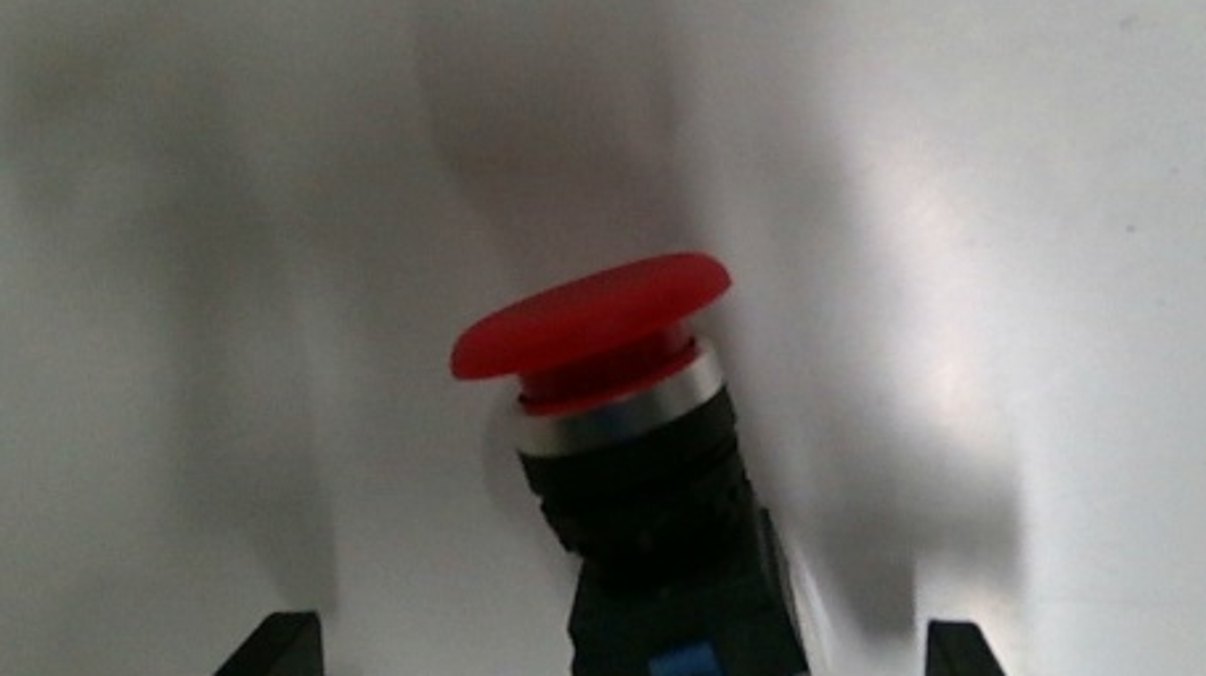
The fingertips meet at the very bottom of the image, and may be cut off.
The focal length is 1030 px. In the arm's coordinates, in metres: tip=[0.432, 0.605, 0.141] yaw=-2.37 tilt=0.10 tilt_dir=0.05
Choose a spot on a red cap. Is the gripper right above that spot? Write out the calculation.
Red cap: at (592, 340)
Spot straight below the gripper: (633, 645)
Offset right in the picture ≈ 0.000 m
Offset up in the picture ≈ 0.053 m
Picture right, in the arm's axes = (cos(yaw), sin(yaw)) = (cos(-2.37), sin(-2.37)) = (-0.717, -0.697)
Picture up, in the arm's axes = (-sin(yaw), cos(yaw)) = (0.697, -0.717)
Move = offset right × picture right + offset up × picture up = 0.000 × (-0.717, -0.697) + 0.053 × (0.697, -0.717) = (0.037, -0.038) m
New position = tip + move = (0.432, 0.605) + (0.037, -0.038) = (0.469, 0.567) m
Length of the move = √(0.037² + (-0.038)²) = 0.053 m
Lined up (within 0.02 m)? 0.053 ≥ 0.02, so no
